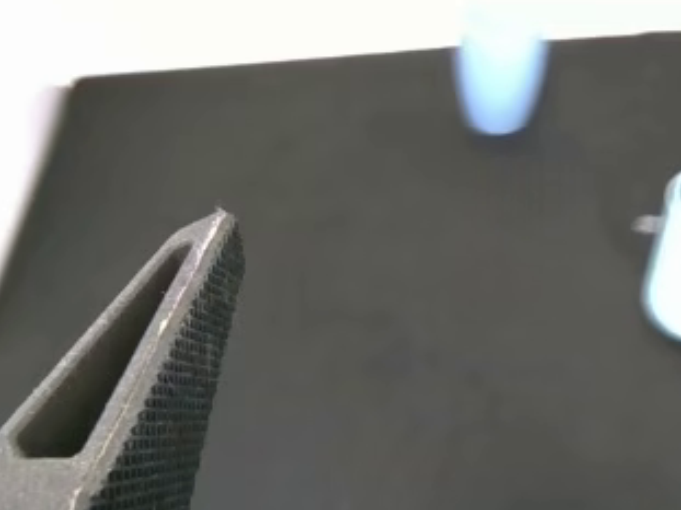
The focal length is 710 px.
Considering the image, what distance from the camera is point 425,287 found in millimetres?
500

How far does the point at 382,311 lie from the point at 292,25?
36.8cm

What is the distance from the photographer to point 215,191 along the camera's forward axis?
61.0cm

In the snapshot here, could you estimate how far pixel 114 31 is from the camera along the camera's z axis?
71.4 cm

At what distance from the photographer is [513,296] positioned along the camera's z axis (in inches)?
19.00

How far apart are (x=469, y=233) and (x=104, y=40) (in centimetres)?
41.5

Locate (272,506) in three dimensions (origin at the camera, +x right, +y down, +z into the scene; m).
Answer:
(-0.035, 0.137, 0.390)

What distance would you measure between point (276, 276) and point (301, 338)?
64mm

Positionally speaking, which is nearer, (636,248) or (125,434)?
(125,434)

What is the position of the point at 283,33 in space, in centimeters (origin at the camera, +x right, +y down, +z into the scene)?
(-5.4, -22.2, 73.1)

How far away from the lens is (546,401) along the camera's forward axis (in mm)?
418

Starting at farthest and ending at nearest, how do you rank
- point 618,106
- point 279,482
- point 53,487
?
point 618,106 → point 279,482 → point 53,487

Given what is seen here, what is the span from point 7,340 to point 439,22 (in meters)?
0.481

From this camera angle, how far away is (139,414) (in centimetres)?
8.7

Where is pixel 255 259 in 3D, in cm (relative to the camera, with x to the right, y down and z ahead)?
(-6.1, 0.4, 54.3)

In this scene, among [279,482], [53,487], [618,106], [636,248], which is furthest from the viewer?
[618,106]

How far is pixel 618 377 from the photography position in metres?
0.423

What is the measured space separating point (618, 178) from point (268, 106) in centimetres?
33.9

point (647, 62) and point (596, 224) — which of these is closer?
point (596, 224)

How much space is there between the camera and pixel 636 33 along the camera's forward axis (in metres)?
0.716

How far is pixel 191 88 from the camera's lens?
2.432ft

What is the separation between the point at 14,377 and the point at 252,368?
0.506 feet

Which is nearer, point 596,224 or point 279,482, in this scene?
point 279,482
